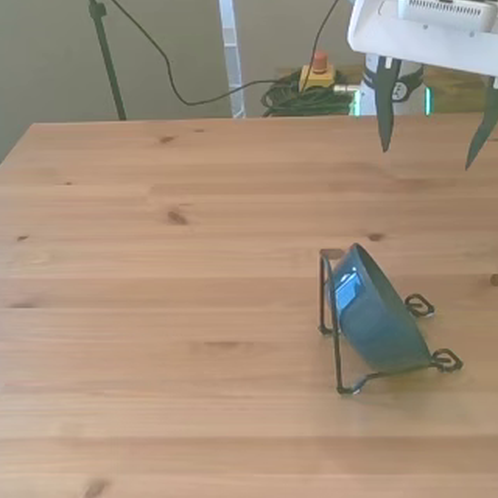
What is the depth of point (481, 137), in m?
0.605
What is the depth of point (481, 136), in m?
0.605
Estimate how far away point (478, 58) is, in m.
0.580
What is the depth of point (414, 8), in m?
0.592
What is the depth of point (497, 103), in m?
0.592
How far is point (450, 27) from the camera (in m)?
0.582
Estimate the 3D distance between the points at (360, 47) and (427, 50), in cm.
6.8
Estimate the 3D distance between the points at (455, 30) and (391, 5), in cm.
6.7
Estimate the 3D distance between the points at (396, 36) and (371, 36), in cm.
2.5
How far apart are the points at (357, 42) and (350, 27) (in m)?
0.017
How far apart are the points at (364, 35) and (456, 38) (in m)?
0.090
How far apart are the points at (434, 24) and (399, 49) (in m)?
0.042
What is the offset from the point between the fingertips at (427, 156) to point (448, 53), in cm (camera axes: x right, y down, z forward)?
1.0, -9.9, -5.2
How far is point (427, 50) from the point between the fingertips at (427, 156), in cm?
11.3
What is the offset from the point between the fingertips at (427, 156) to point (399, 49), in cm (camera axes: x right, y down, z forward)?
-3.5, -10.6, -3.7
